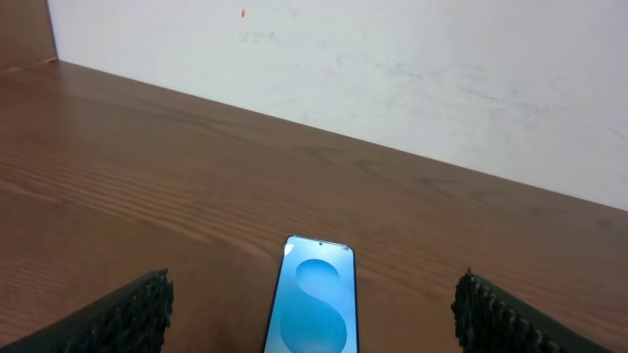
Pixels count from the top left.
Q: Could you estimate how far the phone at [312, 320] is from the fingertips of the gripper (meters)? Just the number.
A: 0.188
